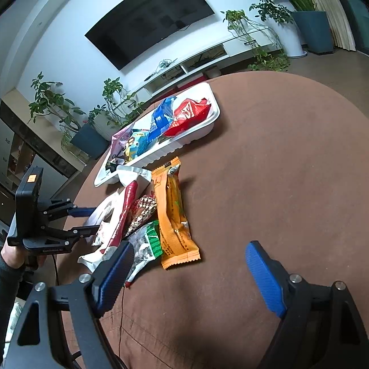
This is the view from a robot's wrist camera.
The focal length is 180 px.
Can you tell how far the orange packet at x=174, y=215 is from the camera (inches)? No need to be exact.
6 inches

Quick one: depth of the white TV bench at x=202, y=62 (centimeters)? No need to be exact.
156 centimeters

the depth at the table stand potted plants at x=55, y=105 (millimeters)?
1783 millimeters

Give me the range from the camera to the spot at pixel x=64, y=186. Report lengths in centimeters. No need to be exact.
296 centimeters

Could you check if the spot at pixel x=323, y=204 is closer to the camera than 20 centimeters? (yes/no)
yes

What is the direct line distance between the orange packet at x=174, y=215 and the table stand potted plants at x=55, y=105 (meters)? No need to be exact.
2.73 meters

